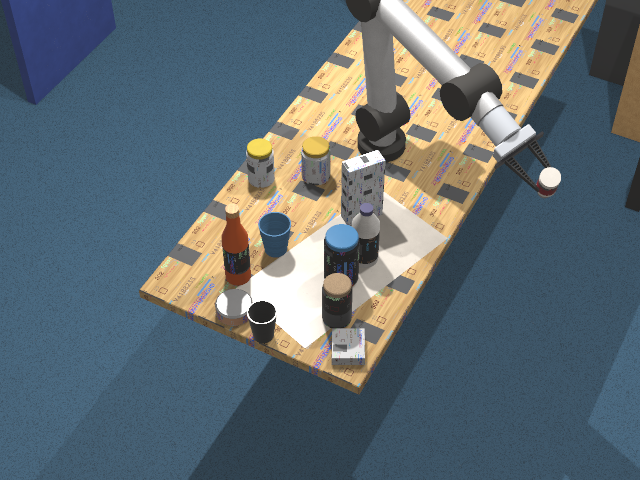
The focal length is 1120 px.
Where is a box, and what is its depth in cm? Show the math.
Location: (362, 184)
Edge pixels: (341, 186), (383, 189)
Span in pixels = sqrt((383 - 341)^2 + (189 - 186)^2) = 42 px
Physical span: about 10.5 cm
Depth = focal length * physical span / span in pixels = 1120 * 10.5 / 42 = 280.0 cm
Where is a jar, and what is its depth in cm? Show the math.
Location: (260, 163)
Edge pixels: (259, 139), (261, 187)
Span in pixels = sqrt((261 - 259)^2 + (187 - 139)^2) = 48 px
Physical span: about 12.2 cm
Depth = focal length * physical span / span in pixels = 1120 * 12.2 / 48 = 284.7 cm
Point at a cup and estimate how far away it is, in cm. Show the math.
Location: (275, 233)
Edge pixels: (274, 212), (274, 257)
Span in pixels = 257 - 212 = 45 px
Physical span: about 10.6 cm
Depth = focal length * physical span / span in pixels = 1120 * 10.6 / 45 = 263.8 cm
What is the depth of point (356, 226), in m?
2.547
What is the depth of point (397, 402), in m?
3.276
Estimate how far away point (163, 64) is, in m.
4.277
